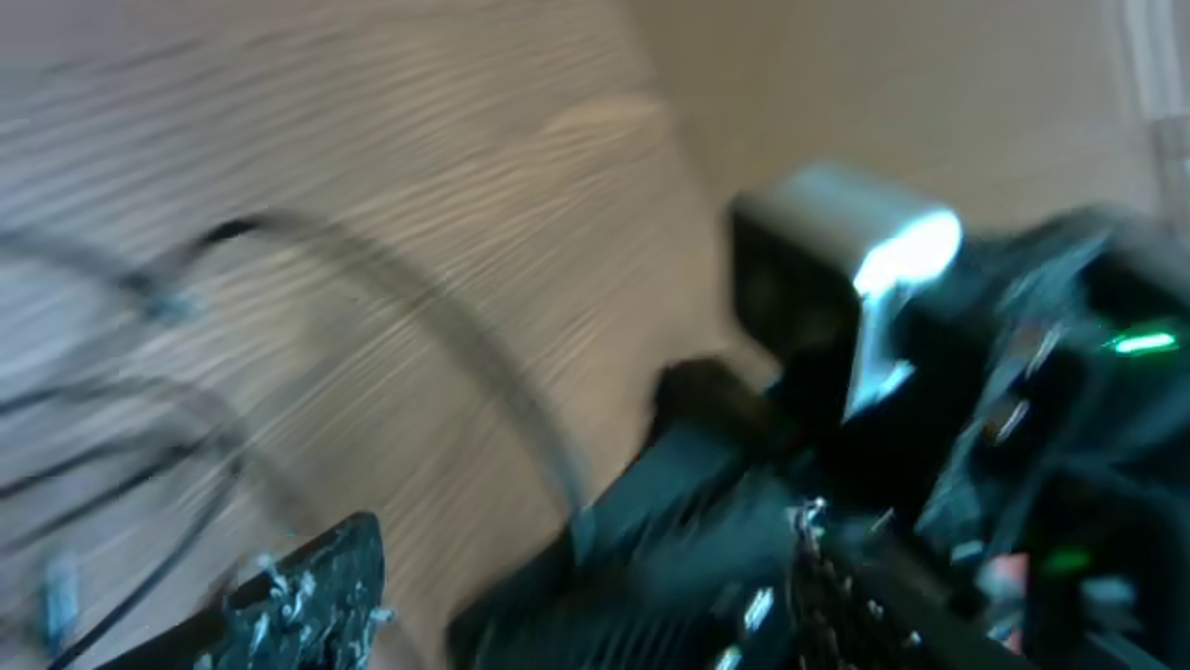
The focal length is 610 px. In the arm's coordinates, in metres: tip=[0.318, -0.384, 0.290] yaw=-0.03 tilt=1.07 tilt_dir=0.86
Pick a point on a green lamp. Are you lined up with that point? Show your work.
Green lamp: pixel (1137, 343)
Spot straight below the gripper: (118, 520)
Offset right in the image ≈ 0.121 m
Offset up in the image ≈ 0.048 m
Image right, in the arm's axes = (cos(yaw), sin(yaw)) = (cos(-0.03), sin(-0.03)) = (1.000, -0.030)
Image up, in the arm's axes = (-sin(yaw), cos(yaw)) = (0.030, 1.000)
Move = offset right × image right + offset up × image up = 0.121 × (1.000, -0.030) + 0.048 × (0.030, 1.000) = (0.122, 0.044) m
Goal = tip + move = (0.318, -0.384) + (0.122, 0.044) = (0.440, -0.340) m
Length of the move = √(0.122² + 0.044²) = 0.130 m
Lined up (within 0.02 m)? 0.130 ≥ 0.02, so no
